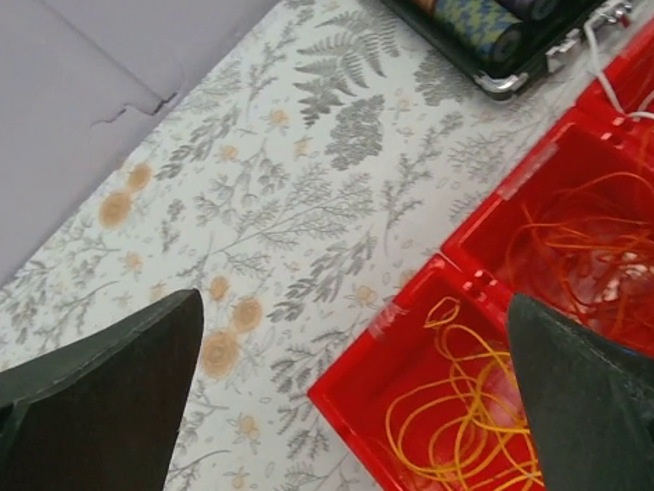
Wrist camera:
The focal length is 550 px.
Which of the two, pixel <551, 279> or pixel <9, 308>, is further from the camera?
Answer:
pixel <9, 308>
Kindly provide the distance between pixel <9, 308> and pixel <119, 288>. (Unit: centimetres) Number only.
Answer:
15
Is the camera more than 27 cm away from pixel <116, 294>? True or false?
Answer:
true
